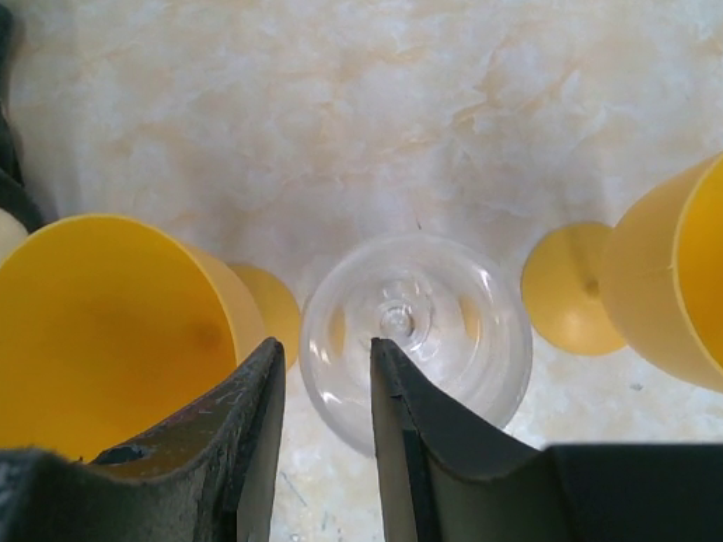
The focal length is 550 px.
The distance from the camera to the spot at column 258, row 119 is 12.6 in.
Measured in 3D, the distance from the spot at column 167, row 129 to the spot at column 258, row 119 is 2.1 in.
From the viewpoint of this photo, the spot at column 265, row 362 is 4.8 in away.
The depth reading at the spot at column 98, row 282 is 7.5 in.
